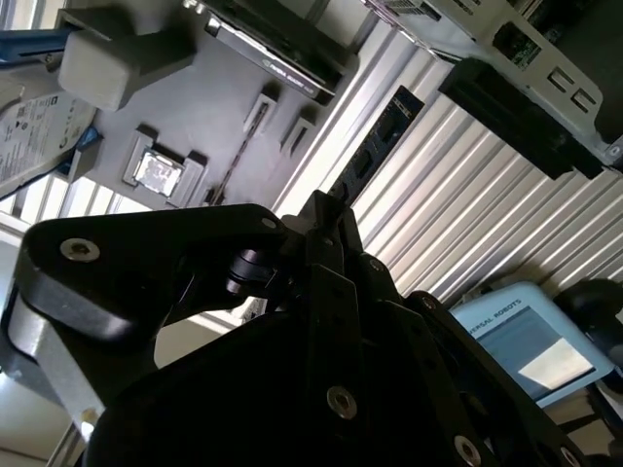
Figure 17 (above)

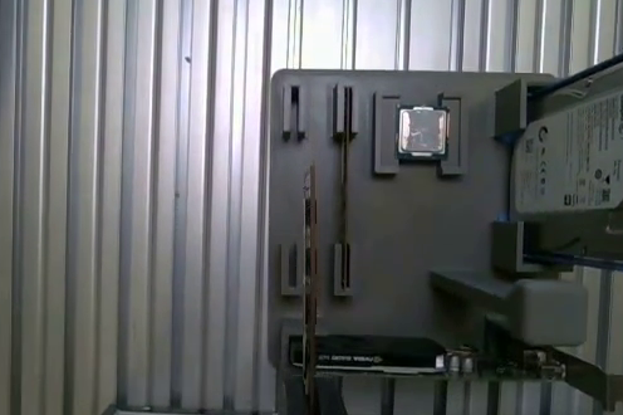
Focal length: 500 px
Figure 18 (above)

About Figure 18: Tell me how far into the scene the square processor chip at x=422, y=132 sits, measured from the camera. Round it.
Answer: 34 centimetres
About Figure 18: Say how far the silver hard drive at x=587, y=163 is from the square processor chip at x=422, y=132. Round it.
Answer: 10 centimetres
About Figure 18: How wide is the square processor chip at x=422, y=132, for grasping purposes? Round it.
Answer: 3 centimetres
